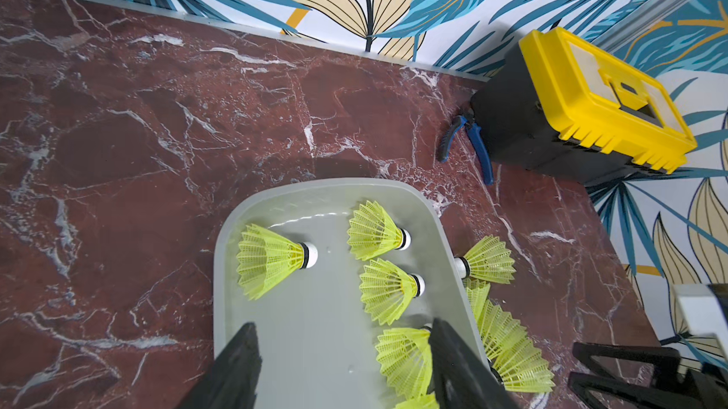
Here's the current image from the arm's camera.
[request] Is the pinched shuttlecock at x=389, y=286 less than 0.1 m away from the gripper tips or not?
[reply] Nope.
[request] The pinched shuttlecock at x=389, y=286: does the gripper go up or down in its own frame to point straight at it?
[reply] The gripper should go down.
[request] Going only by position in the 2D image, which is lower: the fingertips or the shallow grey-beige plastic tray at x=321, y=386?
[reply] In the 2D image, the shallow grey-beige plastic tray at x=321, y=386 appears lower than the fingertips.
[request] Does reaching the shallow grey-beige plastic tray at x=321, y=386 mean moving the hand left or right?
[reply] Easy: left.
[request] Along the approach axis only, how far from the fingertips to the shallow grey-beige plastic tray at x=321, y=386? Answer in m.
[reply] 0.103 m forward.
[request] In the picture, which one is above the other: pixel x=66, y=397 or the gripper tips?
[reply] In the picture, the gripper tips are above pixel x=66, y=397.
